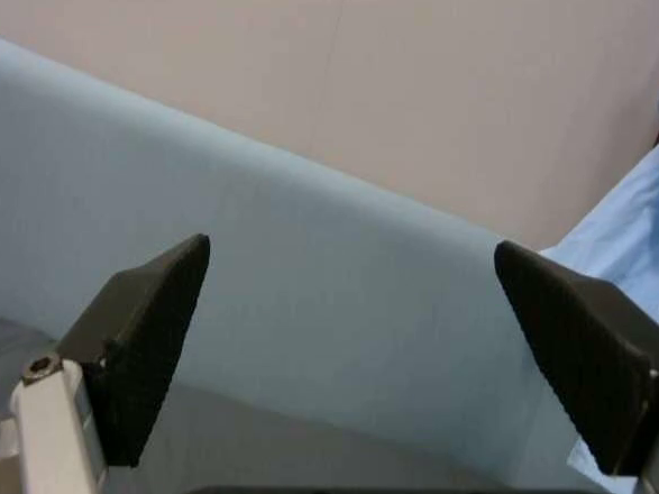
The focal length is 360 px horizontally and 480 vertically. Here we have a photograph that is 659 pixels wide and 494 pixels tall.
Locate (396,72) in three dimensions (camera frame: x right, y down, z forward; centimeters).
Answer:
(14.1, -27.4, 76.9)

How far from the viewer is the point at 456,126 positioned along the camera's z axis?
80.9 cm

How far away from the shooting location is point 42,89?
1.156 ft

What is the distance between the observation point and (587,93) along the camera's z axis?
814 mm

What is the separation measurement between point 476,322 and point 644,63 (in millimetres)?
744

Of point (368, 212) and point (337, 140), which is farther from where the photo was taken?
point (337, 140)

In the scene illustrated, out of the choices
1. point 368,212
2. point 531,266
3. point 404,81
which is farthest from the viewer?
point 404,81

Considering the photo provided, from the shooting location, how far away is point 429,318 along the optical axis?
41.5 cm

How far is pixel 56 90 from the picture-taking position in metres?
0.353

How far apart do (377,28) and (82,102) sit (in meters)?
0.562

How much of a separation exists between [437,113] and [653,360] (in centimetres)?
77.9

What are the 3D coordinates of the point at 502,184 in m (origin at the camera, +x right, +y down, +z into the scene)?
(0.397, -0.107, 0.845)

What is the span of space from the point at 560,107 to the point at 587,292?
88.1 centimetres

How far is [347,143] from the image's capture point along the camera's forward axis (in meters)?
0.787

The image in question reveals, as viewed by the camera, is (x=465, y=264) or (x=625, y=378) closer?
(x=625, y=378)

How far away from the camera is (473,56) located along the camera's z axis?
778mm

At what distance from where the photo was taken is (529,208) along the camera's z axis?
0.863 meters
